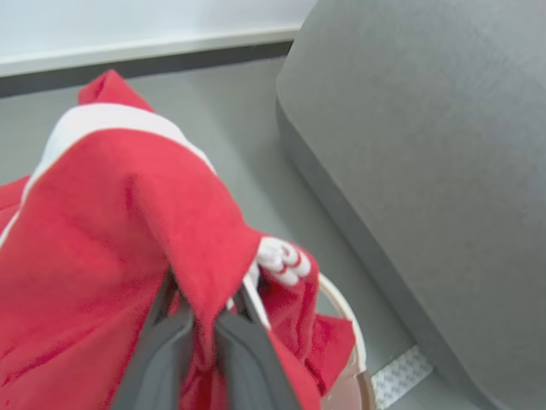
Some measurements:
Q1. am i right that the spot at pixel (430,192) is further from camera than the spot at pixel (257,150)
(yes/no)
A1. No

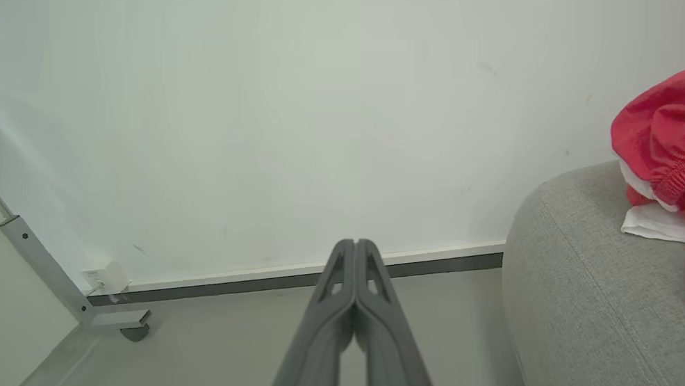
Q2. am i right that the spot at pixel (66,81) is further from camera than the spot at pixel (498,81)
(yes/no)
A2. Yes

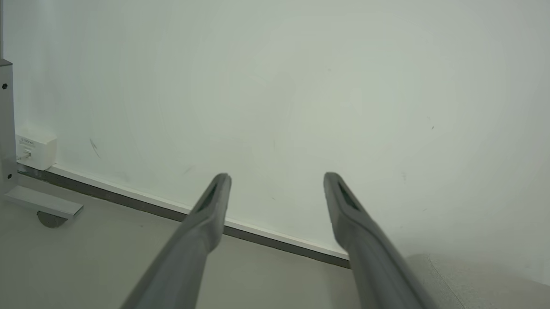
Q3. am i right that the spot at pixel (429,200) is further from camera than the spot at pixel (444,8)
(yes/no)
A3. Yes

